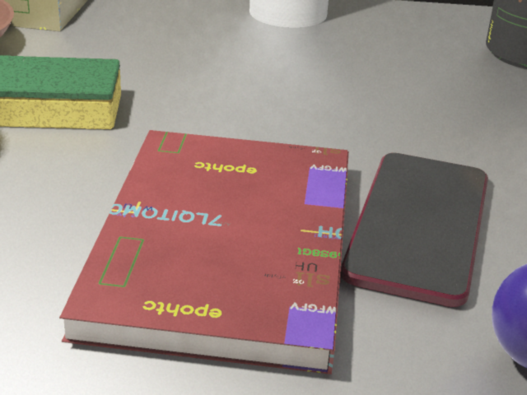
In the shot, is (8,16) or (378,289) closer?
(378,289)

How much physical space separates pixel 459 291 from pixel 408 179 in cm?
11.8

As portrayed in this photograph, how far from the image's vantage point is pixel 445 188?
583mm

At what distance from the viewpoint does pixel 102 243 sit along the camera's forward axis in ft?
1.632

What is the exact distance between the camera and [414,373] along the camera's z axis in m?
0.446

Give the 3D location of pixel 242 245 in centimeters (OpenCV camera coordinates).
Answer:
(-1.2, 2.7, 50.2)

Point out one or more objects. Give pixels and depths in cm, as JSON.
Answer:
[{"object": "book", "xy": [219, 254], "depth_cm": 49.4}]

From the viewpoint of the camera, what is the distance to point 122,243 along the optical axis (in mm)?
498

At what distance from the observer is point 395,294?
0.496 metres

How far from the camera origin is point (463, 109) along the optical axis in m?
0.700

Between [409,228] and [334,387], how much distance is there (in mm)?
140

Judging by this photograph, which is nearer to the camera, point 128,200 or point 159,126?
point 128,200

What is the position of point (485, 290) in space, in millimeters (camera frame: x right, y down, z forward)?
(126, 53, 506)

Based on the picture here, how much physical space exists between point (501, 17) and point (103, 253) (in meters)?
0.445

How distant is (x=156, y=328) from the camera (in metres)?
0.439

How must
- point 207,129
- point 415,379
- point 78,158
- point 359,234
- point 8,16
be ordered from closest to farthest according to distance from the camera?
point 415,379, point 359,234, point 78,158, point 207,129, point 8,16

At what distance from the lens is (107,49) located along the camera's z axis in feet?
2.506

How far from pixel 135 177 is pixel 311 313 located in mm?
164
